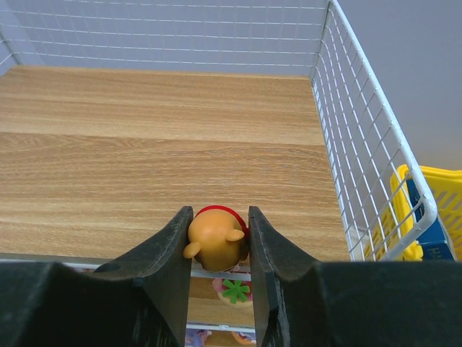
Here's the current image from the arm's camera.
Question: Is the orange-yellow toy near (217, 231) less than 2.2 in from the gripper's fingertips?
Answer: yes

